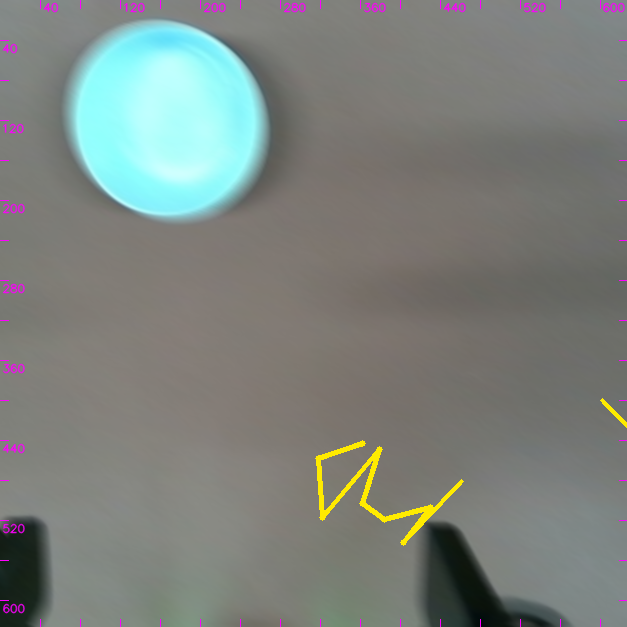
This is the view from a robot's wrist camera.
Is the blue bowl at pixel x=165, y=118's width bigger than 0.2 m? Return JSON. {"result": false}
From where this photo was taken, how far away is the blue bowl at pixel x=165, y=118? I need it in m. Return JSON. {"result_m": 0.441}
